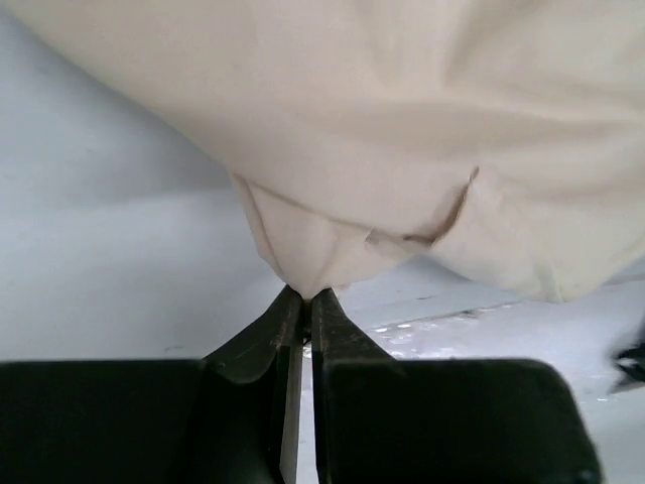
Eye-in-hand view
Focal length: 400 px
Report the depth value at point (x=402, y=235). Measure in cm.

19.1 cm

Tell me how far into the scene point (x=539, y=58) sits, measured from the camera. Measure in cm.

17.7 cm

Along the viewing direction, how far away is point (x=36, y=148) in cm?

16.1 cm

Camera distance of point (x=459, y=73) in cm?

17.5 cm

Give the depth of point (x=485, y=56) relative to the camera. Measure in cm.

17.3 cm

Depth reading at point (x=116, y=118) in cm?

16.1 cm

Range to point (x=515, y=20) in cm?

16.6 cm

